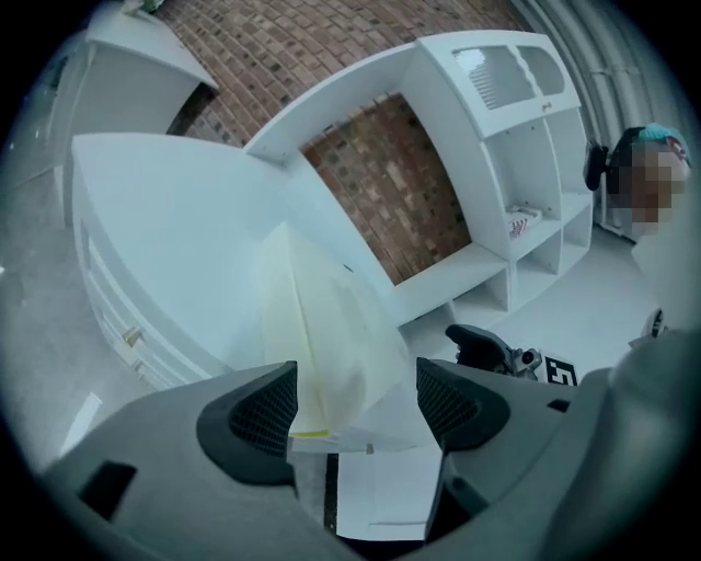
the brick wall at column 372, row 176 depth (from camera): 0.591 meters
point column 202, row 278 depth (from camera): 0.126 meters
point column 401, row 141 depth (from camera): 0.519 meters
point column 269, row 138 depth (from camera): 0.313 meters
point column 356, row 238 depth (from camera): 0.632 meters
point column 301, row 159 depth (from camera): 0.490 meters
